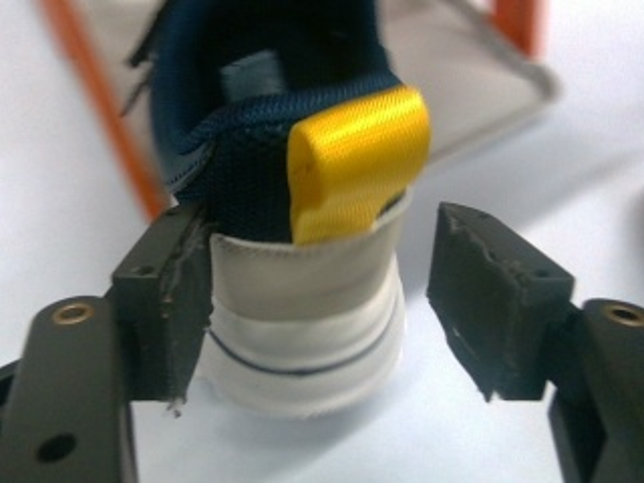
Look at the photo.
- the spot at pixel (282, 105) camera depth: 3.9 inches
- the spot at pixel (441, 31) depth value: 11.0 inches
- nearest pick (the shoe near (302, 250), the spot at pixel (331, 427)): the shoe near (302, 250)
